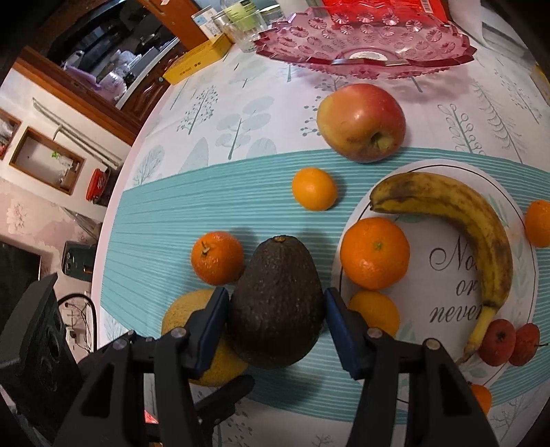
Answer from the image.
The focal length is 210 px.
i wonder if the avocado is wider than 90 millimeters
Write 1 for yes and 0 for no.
0
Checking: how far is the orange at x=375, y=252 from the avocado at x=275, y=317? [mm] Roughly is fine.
65 millimeters
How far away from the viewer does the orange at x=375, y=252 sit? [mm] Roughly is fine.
109 millimeters
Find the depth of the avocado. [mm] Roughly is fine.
96 millimeters
